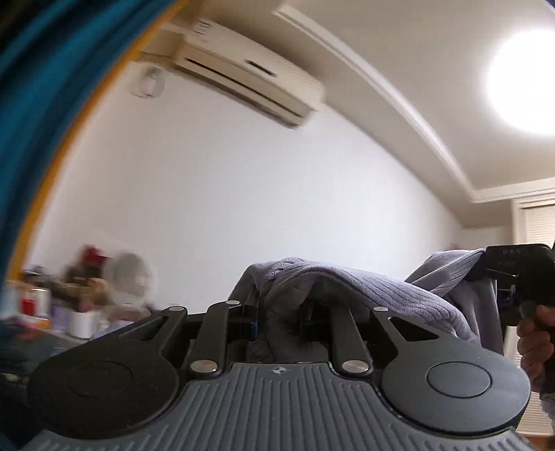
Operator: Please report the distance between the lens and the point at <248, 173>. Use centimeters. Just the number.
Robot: 128.8
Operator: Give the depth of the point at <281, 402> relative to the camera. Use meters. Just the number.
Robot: 0.049
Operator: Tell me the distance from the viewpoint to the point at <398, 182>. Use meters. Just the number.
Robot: 1.953
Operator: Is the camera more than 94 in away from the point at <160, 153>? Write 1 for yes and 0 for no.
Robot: 0
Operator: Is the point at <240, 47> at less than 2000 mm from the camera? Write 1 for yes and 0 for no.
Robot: 1
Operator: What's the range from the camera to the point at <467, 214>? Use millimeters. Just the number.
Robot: 2464
